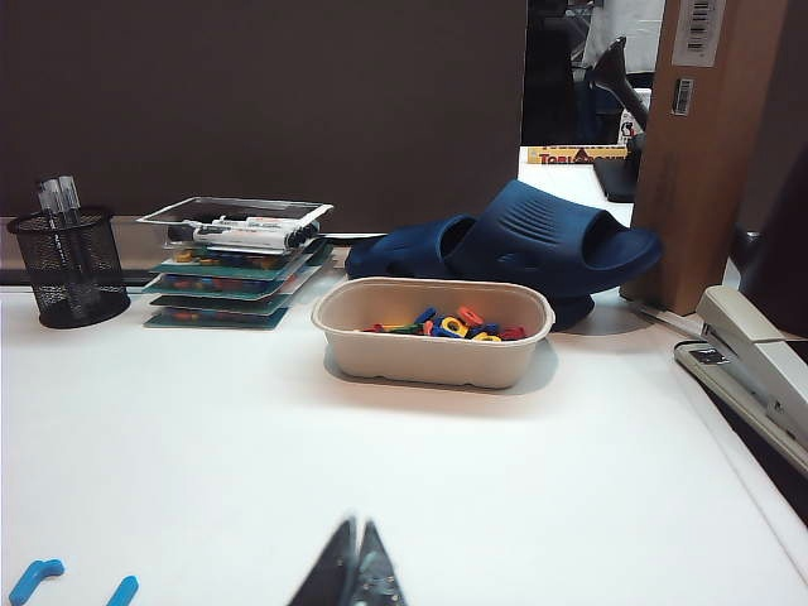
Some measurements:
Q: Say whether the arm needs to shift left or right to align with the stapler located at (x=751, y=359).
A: right
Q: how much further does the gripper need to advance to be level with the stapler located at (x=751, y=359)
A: 0.258 meters
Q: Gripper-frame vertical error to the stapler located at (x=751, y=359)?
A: down 0.158 meters
